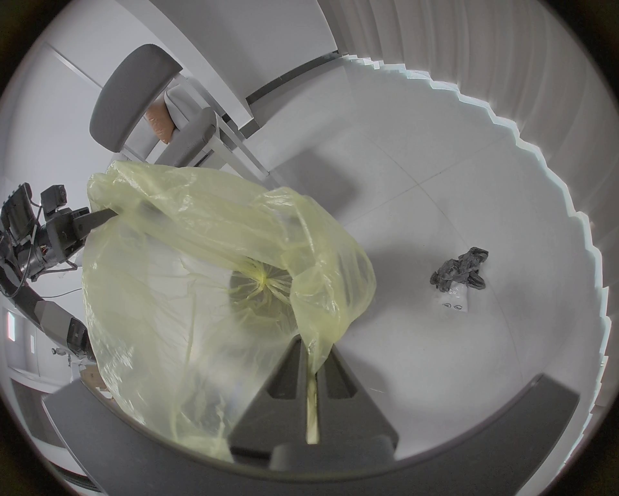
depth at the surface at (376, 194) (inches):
22
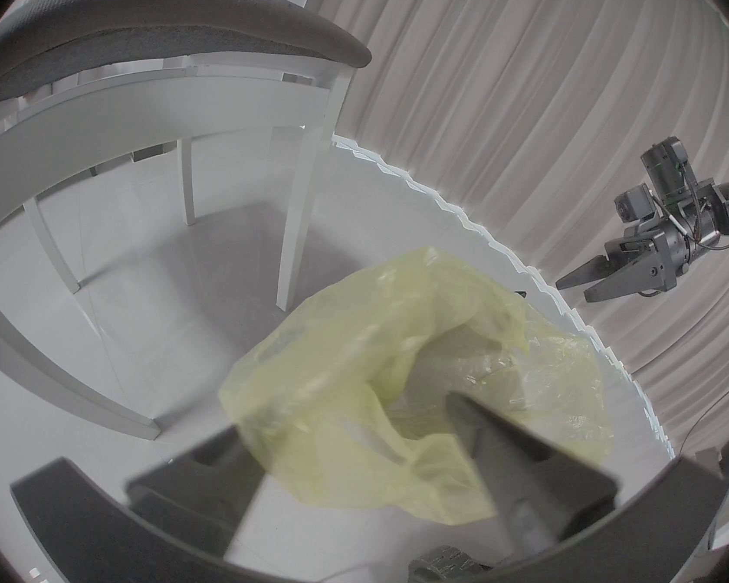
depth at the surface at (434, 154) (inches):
45
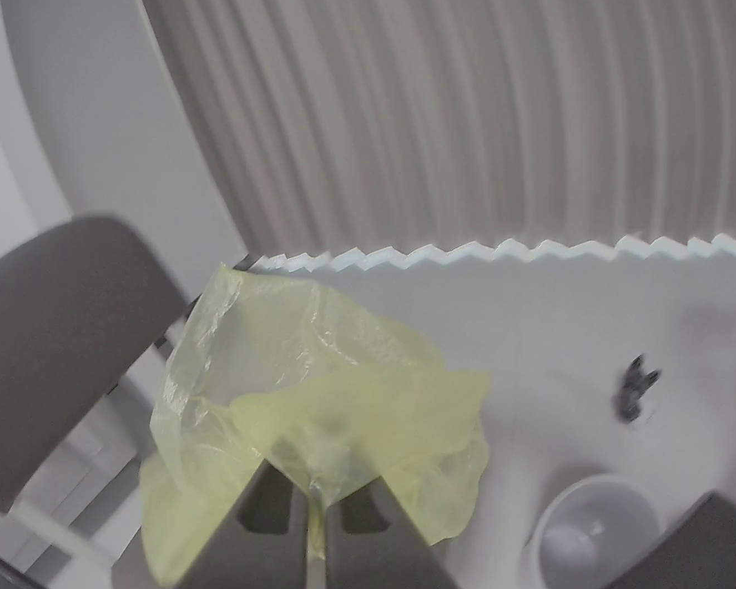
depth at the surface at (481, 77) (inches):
38
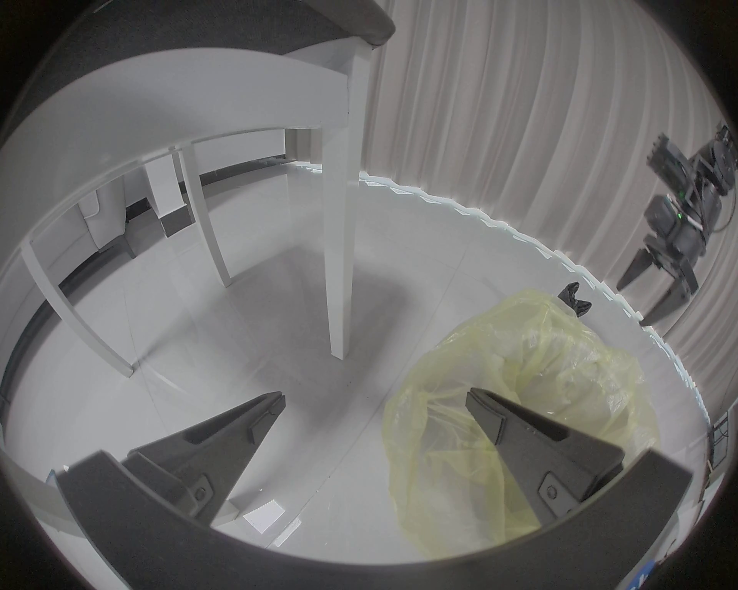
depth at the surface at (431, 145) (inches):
39
